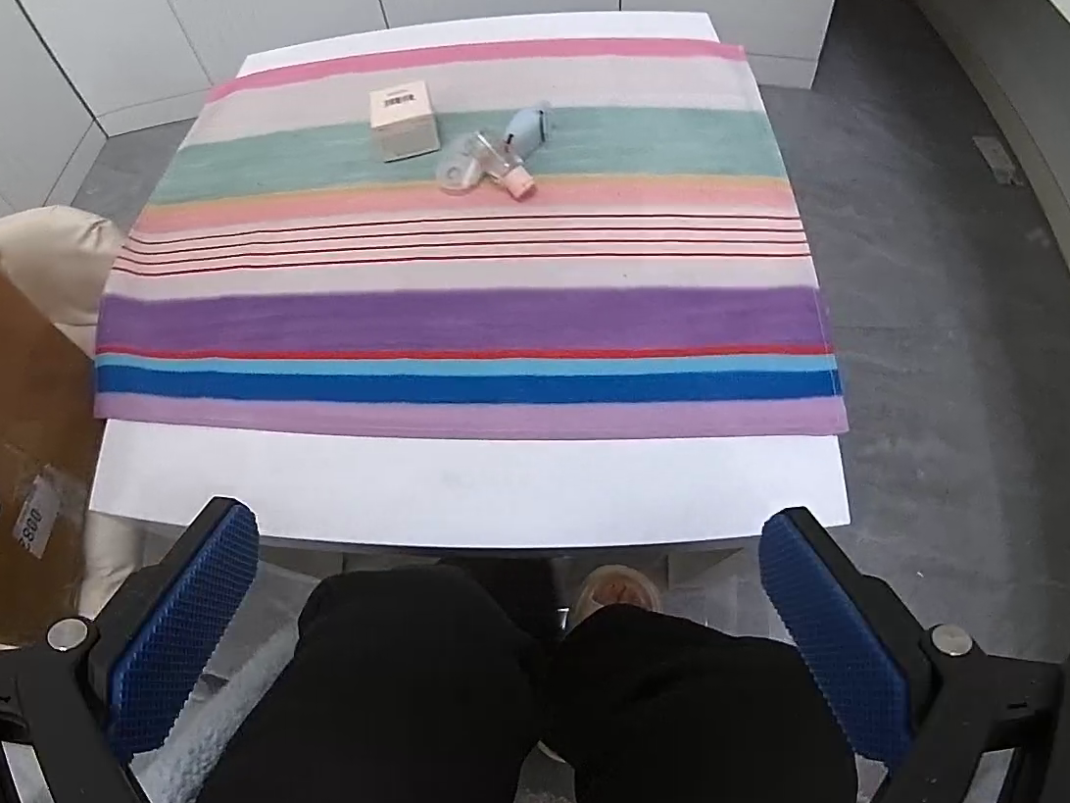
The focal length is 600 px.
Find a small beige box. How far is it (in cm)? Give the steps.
Location: (401, 111)
Edges: (371, 128), (434, 114)
Apparent span = √((434 − 371)² + (128 − 114)²) = 65 px
Actual span ≈ 5.2 cm
Depth = focal length × actual span ÷ apparent span = 600 × 5.2 ÷ 65 = 48.0 cm
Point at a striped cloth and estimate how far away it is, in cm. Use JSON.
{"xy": [292, 284], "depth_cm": 45.1}
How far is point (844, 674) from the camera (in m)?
0.073
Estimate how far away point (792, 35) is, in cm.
102.8
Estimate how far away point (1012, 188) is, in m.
0.971
